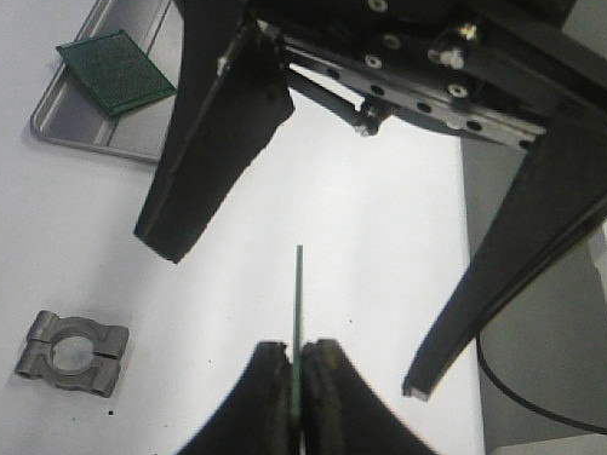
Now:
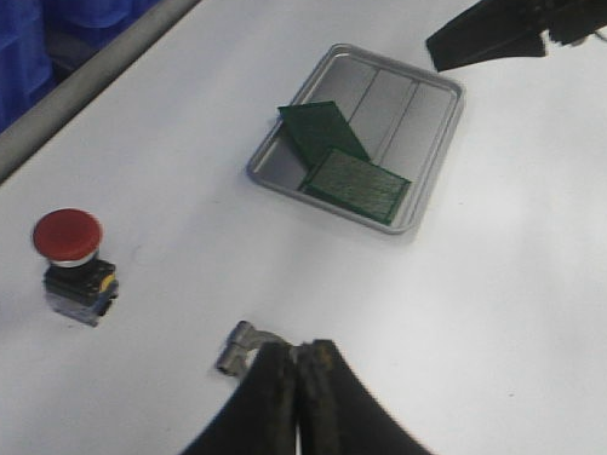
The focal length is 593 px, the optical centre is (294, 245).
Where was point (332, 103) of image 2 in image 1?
[122, 32]
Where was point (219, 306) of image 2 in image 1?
[13, 299]
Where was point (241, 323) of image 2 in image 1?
[41, 314]
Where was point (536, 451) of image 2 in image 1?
[382, 378]
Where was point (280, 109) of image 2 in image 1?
[60, 49]
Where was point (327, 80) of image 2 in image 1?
[117, 5]
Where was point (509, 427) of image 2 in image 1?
[354, 359]
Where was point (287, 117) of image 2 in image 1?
[71, 58]
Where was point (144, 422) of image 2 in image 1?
out of view
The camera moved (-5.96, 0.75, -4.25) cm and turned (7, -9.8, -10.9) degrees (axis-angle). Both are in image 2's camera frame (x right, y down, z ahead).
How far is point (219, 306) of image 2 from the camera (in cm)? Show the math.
Same point in image 1: (13, 299)
Lens distortion: small
Corrected for the turn = (13, 299) rotated by (-7, 9.8, 10.9) degrees = (114, 325)
Shift in x = 114 − 219 = -105 px
Pixels from centre = 114 − 294 = -180 px
Depth = (focal length × move right − pixels from centre × move ahead) / shift = (593 × (-5.96) − (-180) × (-4.25)) / (-105) = (-3534.28 − 765) / (-105) = -4299.28 / (-105) = 40.9 cm
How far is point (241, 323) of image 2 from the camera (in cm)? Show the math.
Same point in image 1: (41, 314)
Lens distortion: small
Corrected for the turn = (41, 314) rotated by (-7, 9.8, 10.9) degrees = (136, 344)
Shift in x = 136 − 241 = -105 px
Pixels from centre = 136 − 294 = -158 px
Depth = (focal length × move right − pixels from centre × move ahead) / shift = (593 × (-5.96) − (-158) × (-4.25)) / (-105) = (-3534.28 − 671.5) / (-105) = -4205.78 / (-105) = 40.1 cm
